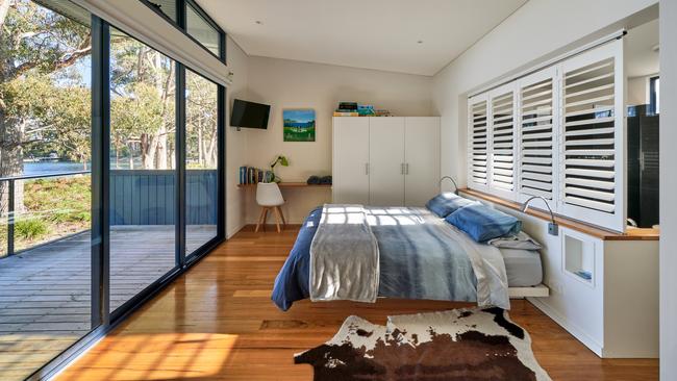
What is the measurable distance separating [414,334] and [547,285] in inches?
46.0

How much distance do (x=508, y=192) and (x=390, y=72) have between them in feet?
10.6

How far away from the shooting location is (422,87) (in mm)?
5984

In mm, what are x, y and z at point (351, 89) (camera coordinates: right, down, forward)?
(221, -1724, 5973)

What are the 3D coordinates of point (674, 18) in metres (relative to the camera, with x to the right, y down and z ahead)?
(1.33, -0.68, 1.39)

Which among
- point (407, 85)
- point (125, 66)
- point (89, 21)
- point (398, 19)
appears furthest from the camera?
point (407, 85)

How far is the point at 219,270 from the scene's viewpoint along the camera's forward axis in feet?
12.4

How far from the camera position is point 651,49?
3.07 metres

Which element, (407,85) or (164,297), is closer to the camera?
(164,297)

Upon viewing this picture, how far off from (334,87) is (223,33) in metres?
1.95

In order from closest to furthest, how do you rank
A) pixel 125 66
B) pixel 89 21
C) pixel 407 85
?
1. pixel 89 21
2. pixel 125 66
3. pixel 407 85

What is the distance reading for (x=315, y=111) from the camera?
5.96m

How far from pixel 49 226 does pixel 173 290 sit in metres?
1.40

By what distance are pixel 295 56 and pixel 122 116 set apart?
3.49 metres

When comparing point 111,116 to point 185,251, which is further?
point 185,251

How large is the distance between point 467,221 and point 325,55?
3559 millimetres

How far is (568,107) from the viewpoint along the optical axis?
8.77 ft

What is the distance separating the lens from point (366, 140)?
18.1 ft

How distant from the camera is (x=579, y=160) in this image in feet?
8.31

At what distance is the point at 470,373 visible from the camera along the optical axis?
6.36ft

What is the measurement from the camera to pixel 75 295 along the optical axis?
89.6 inches

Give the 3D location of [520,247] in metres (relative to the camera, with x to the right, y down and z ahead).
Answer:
(1.42, 0.44, 2.74)

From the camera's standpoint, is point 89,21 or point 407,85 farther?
point 407,85
